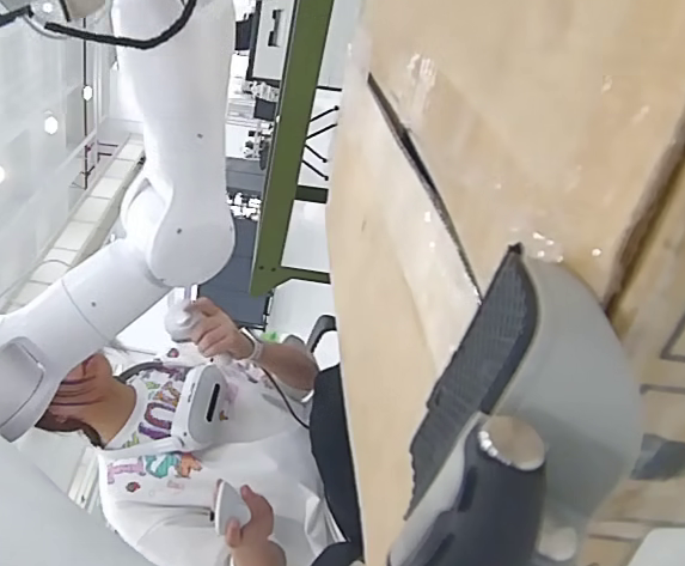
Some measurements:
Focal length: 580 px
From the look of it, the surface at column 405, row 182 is 8.3 inches from the camera.
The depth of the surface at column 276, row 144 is 40.3 inches.
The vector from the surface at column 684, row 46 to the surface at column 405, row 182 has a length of 5.3 inches.
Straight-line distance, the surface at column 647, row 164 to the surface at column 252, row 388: 39.7 inches.
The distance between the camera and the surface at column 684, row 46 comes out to 3.1 inches.
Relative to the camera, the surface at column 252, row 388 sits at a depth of 41.2 inches.
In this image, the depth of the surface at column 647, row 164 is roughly 3.3 inches.
